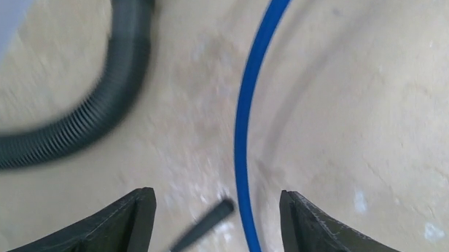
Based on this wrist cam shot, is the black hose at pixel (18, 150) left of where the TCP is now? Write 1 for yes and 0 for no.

1

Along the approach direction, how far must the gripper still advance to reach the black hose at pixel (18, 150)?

Approximately 5.5 inches.

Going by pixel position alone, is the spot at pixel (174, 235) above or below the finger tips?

Below.

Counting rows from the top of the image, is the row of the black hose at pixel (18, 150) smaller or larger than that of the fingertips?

Smaller.

